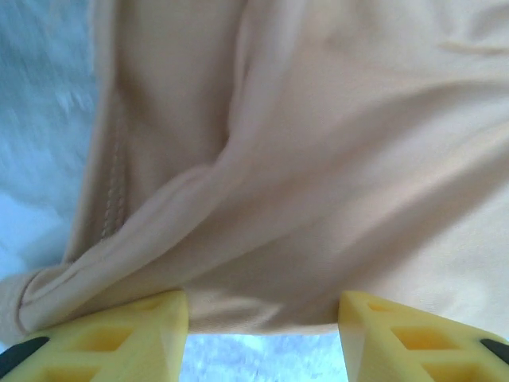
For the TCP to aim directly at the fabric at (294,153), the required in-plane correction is one centimetre to the right and four centimetres up.
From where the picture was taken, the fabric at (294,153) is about nine centimetres away.
